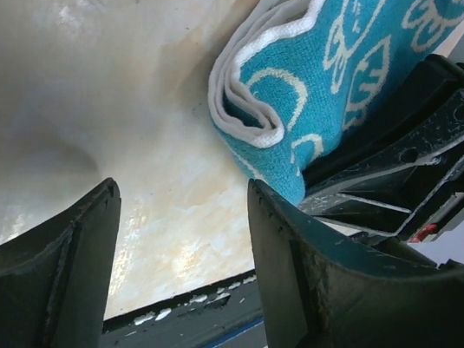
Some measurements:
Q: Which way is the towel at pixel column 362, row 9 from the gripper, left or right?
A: It's right for the towel.
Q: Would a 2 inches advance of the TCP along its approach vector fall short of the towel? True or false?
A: true
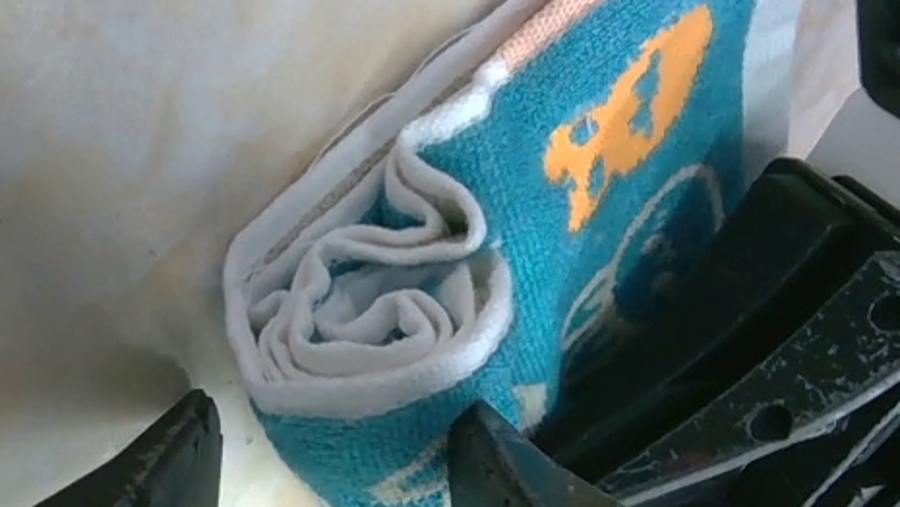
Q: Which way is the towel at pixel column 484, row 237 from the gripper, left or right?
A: It's right for the towel.
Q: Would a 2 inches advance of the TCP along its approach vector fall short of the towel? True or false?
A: false
